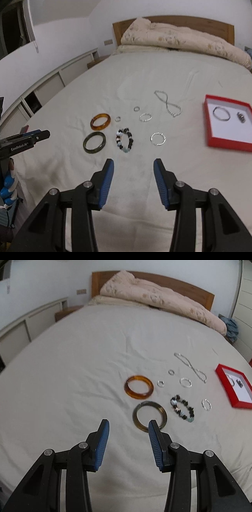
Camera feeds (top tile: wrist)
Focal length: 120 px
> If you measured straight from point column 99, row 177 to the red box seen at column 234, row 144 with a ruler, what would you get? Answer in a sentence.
It's about 31.3 centimeters.
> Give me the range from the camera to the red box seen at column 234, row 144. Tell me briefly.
Somewhere near 20.2 centimeters.
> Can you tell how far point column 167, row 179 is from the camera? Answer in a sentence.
I'd say 7.6 centimeters.
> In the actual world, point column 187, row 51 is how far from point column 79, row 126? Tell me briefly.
Around 132.6 centimeters.
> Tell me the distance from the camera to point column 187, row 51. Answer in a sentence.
The camera is 101.1 centimeters from point column 187, row 51.
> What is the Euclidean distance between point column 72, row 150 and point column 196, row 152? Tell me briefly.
Roughly 35.4 centimeters in a straight line.
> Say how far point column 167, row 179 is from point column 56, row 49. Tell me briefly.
Best guess: 175.4 centimeters.
